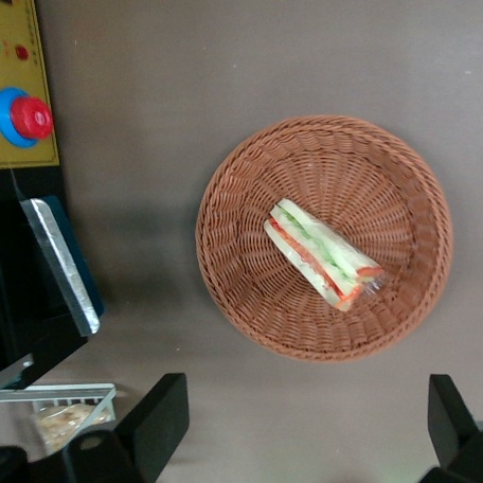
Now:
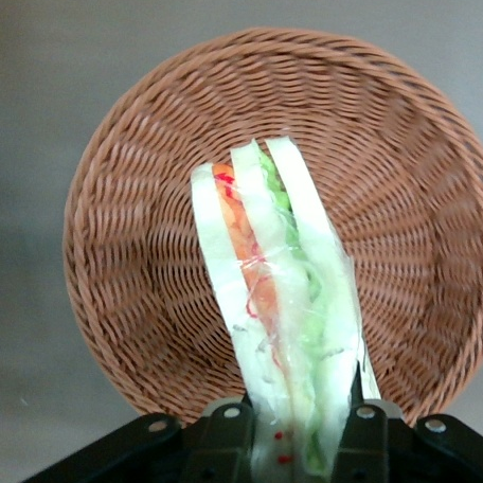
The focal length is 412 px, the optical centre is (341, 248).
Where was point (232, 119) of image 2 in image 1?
[277, 163]
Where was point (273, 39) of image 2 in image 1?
[299, 124]
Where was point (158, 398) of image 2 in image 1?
[263, 332]
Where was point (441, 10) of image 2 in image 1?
[394, 73]
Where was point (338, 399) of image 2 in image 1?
moved
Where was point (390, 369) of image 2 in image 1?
[394, 296]
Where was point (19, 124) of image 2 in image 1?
[147, 185]
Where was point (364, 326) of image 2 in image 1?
[375, 274]
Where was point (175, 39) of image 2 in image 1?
[232, 118]
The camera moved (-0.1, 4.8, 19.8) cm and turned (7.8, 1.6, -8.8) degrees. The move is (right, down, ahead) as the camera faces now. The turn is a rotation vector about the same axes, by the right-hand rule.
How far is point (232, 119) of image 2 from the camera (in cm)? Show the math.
Match in image 1: (277, 163)
Lens distortion: small
Corrected for the turn = (277, 163) rotated by (-7.8, -1.6, 8.8) degrees = (276, 210)
Parallax in y = 210 - 119 = 91 px
Pixels from centre = 210 - 248 = -38 px
Depth = (focal length * move down - pixels from centre * move ahead) / parallax = (412 * 4.8 - (-38) * 19.8) / 91 = (1977.6 - (-752.4)) / 91 = 2730 / 91 = 30.0 cm
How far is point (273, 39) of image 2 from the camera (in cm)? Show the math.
Match in image 1: (299, 124)
Lens distortion: small
Corrected for the turn = (299, 124) rotated by (-7.8, -1.6, 8.8) degrees = (304, 177)
Parallax in y = 177 - 39 = 138 px
Pixels from centre = 177 - 248 = -71 px
Depth = (focal length * move down - pixels from centre * move ahead) / parallax = (412 * 4.8 - (-71) * 19.8) / 138 = (1977.6 - (-1405.8)) / 138 = 3383.4 / 138 = 24.5 cm
